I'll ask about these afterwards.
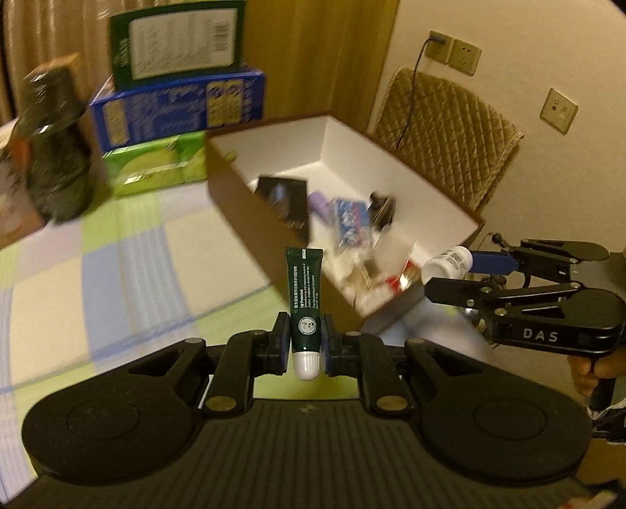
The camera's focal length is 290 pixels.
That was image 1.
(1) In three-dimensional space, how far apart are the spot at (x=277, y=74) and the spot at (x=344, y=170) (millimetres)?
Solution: About 337 mm apart.
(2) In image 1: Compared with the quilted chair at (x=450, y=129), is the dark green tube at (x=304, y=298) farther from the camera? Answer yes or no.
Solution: no
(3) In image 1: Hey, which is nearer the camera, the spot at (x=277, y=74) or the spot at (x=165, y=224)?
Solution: That's the spot at (x=165, y=224).
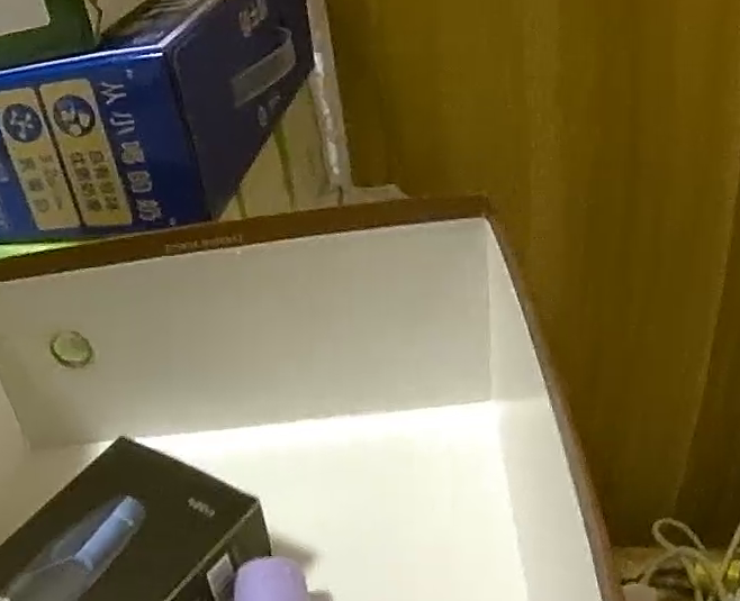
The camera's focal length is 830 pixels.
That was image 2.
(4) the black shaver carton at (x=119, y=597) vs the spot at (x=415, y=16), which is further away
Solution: The spot at (x=415, y=16) is farther.
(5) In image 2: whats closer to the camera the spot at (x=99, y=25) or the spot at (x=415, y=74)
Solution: Closer: the spot at (x=99, y=25)
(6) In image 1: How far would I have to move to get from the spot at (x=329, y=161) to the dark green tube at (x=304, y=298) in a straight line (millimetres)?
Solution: About 453 mm.
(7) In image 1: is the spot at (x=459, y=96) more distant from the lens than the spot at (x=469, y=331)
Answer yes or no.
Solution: yes
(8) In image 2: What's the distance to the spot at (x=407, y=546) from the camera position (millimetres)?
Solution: The spot at (x=407, y=546) sits about 349 mm away.
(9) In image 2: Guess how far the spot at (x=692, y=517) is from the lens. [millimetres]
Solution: 830 mm from the camera.
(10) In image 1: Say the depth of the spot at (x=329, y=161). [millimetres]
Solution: The spot at (x=329, y=161) sits about 561 mm away.
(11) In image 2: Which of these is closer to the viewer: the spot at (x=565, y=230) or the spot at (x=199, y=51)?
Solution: I'd say the spot at (x=199, y=51).
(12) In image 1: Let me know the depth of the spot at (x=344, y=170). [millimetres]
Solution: Estimated at 539 mm.
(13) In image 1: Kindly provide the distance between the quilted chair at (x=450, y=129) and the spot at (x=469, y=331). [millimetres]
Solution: Close to 568 mm.
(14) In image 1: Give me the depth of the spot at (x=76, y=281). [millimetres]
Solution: Close to 319 mm.
